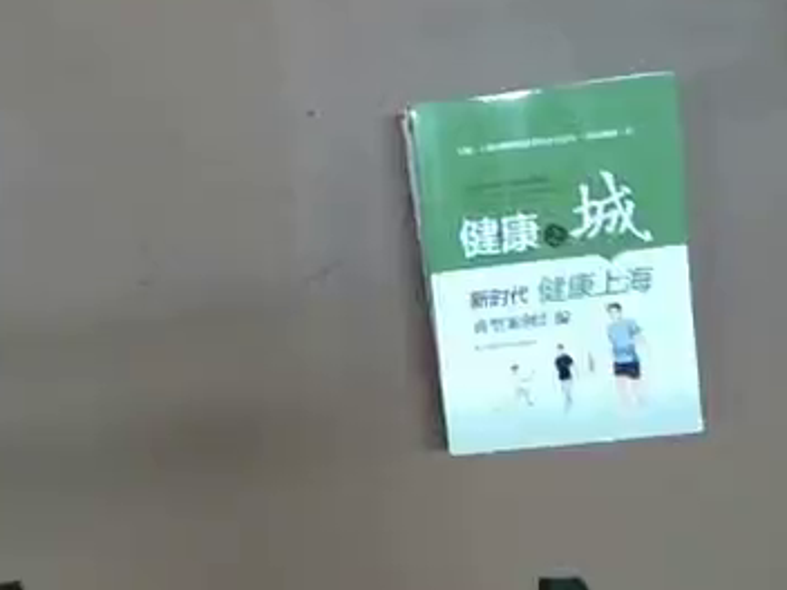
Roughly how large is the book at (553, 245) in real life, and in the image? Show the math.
True span ≈ 23.9 cm
Opposite edges: (538, 89), (572, 443)
Span in pixels = √((572 − 538)² + (443 − 89)²) = 356 px
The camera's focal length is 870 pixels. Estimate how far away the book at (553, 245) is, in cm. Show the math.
Distance from the camera = focal length × true span / span in pixels = 870 × 23.9 / 356 = 58.4 cm
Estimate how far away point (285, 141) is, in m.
0.615
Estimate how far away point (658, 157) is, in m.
0.566
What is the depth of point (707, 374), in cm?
62.3
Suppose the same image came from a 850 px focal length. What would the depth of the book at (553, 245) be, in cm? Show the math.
Distance from the camera = focal length × true span / span in pixels = 850 × 23.9 / 356 = 57.1 cm
